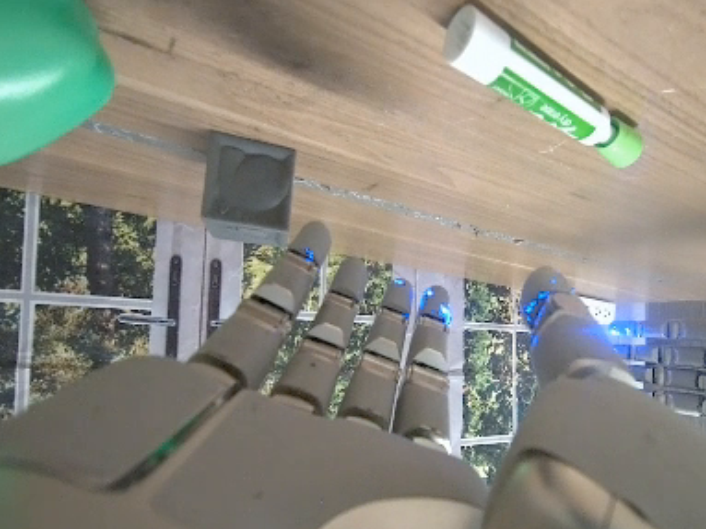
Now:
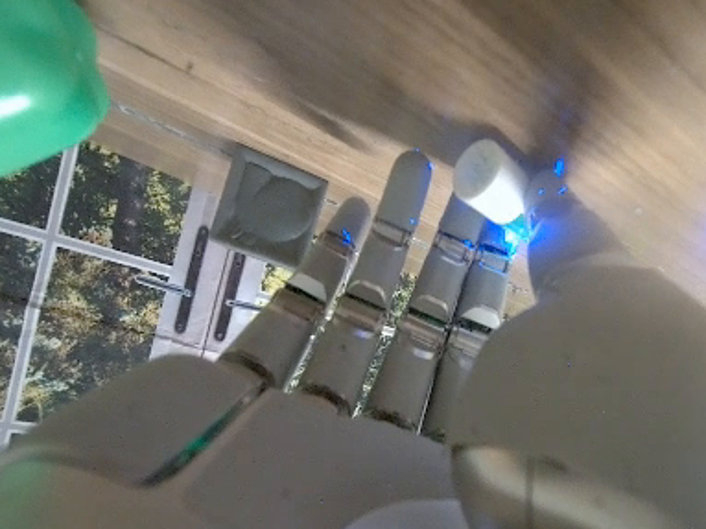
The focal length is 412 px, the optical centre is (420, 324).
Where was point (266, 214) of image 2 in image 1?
[246, 189]
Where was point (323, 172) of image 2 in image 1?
[291, 138]
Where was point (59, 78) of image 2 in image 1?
[84, 47]
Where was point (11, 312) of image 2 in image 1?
[2, 377]
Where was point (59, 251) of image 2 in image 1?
[39, 308]
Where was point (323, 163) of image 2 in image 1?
[291, 125]
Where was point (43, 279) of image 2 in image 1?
[27, 338]
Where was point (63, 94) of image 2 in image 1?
[87, 63]
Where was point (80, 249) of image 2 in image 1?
[58, 302]
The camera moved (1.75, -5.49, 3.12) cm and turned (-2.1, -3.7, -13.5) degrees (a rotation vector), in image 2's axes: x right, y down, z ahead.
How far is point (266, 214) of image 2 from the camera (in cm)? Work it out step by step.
In image 1: (246, 189)
Lens distortion: small, but non-square pixels can throw off triangulation
Depth by eye ≈ 24.1 cm
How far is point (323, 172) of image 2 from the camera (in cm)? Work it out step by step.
In image 1: (291, 138)
Lens distortion: small, but non-square pixels can throw off triangulation
Depth by eye ≈ 23.3 cm
